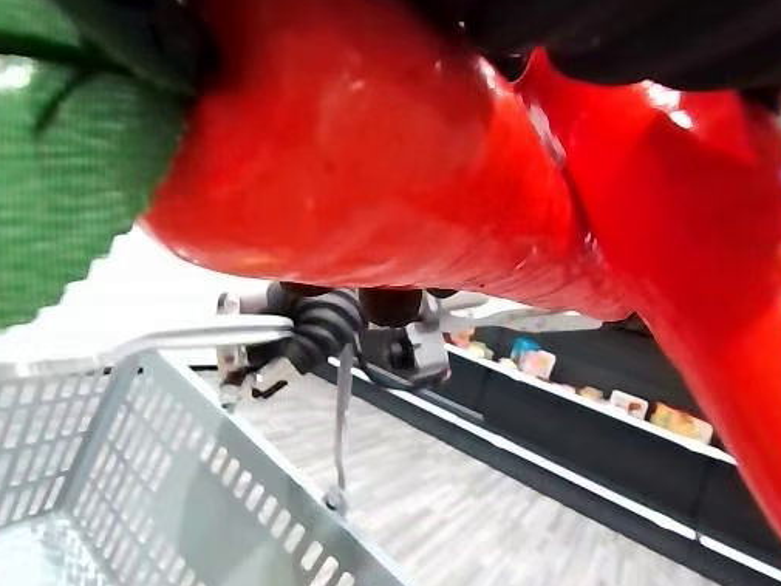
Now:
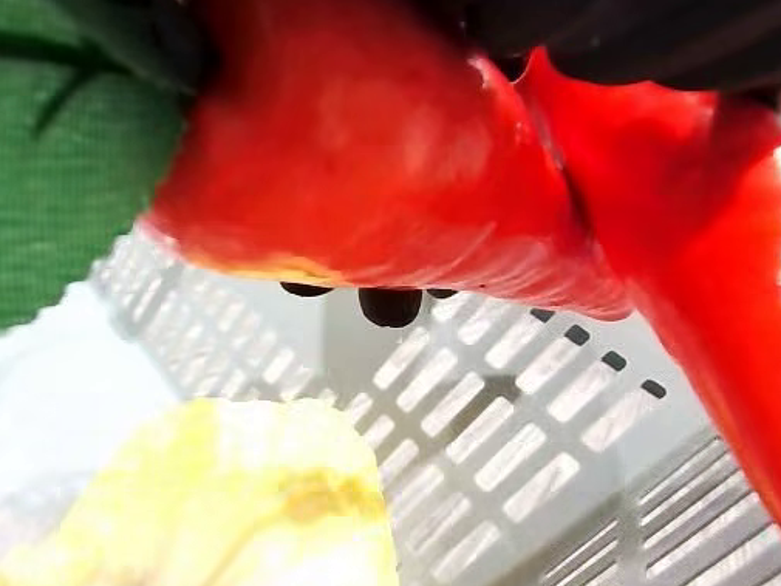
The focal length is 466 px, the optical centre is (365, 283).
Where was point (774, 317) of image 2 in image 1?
moved
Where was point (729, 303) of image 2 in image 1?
moved
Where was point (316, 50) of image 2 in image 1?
moved
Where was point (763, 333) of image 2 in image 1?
moved
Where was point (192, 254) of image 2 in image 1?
on the gripper
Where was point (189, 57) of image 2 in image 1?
on the gripper
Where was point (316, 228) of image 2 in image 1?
on the gripper
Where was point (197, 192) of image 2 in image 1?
on the gripper
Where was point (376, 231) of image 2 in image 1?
on the gripper
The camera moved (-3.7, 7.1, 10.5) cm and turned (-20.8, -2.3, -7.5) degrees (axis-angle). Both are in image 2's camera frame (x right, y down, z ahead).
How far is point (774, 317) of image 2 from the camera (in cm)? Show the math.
Same point in image 1: it moved, so can't triangulate
Depth by eye: about 9.1 cm
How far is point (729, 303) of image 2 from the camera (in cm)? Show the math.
Same point in image 1: it moved, so can't triangulate
Depth by eye: about 9.6 cm
